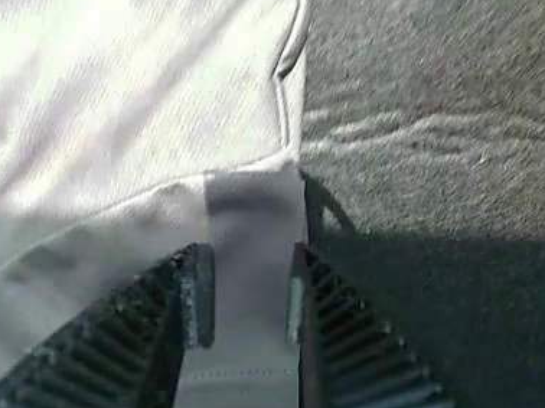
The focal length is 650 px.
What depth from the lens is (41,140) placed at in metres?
0.204

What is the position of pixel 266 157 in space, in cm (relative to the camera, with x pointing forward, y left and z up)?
(20.6, 0.2, 1.5)

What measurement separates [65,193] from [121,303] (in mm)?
100

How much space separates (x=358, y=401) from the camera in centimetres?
9.3

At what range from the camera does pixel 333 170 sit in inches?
8.89

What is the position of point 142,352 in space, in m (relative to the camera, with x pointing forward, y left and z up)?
(0.103, 0.020, -0.023)

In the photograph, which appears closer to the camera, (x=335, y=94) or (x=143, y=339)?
(x=143, y=339)

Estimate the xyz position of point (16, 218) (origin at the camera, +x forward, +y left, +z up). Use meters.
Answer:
(0.200, 0.079, -0.005)

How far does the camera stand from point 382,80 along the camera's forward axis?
0.217 m

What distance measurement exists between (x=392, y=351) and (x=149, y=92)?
129mm

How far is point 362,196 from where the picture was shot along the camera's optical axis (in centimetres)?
23.0

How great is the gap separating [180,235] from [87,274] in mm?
31

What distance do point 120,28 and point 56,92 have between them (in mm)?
29

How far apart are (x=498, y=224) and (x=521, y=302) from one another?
32mm

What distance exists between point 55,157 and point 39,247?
0.029 m

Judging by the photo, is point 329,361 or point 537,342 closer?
point 329,361

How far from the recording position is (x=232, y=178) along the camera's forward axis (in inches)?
7.95

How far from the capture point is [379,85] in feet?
0.712

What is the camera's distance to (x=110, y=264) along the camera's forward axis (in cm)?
20.0

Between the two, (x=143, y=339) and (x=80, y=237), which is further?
(x=80, y=237)

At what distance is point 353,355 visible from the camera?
103mm
